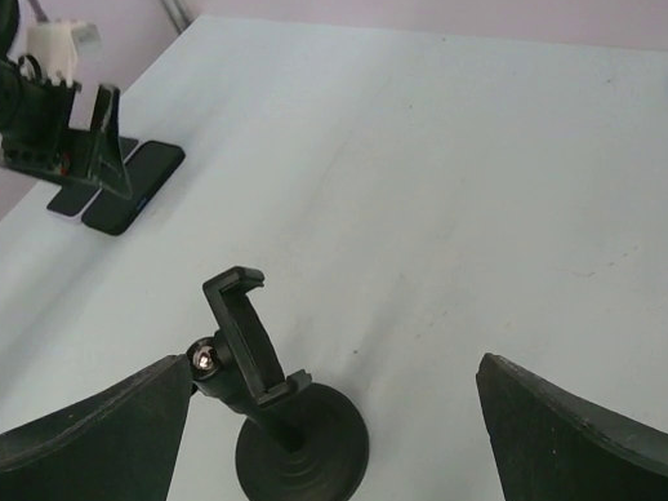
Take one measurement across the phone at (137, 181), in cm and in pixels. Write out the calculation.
Actual span ≈ 14.7 cm
Edges: (98, 229), (168, 145)
Span in the image = √((168 − 98)² + (229 − 145)²) = 109 px
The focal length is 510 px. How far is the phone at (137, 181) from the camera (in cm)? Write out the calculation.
Depth = focal length × actual span / span in the image = 510 × 14.7 / 109 = 68.8 cm
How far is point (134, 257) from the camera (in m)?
0.59
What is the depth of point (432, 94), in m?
0.60
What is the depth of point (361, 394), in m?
0.43
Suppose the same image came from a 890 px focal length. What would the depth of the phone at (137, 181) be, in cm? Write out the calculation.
Depth = focal length × actual span / span in the image = 890 × 14.7 / 109 = 120.0 cm
